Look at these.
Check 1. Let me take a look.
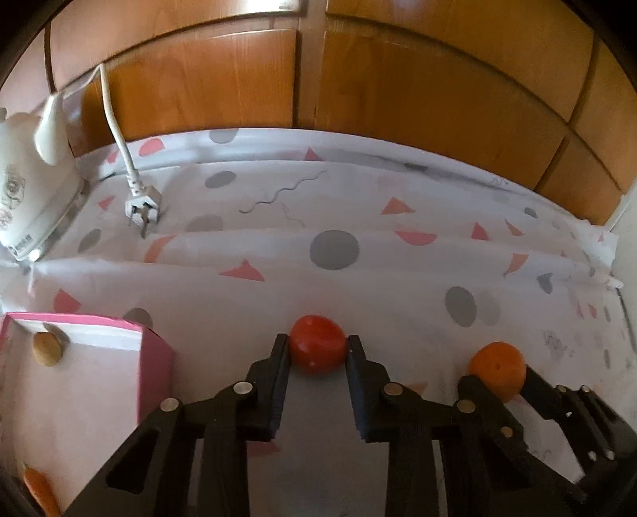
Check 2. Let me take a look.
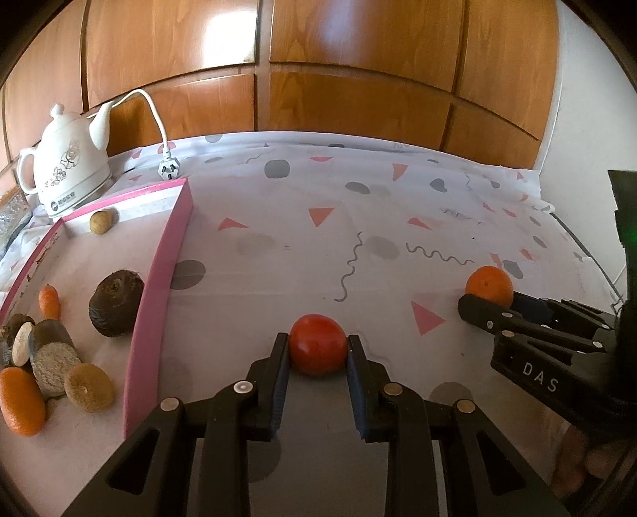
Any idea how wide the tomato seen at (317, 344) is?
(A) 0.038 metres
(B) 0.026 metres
(B)
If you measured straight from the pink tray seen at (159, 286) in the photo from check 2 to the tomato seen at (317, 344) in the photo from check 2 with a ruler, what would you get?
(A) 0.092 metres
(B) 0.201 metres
(A)
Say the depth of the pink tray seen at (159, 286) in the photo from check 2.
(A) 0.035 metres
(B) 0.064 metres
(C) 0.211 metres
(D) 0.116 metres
(D)
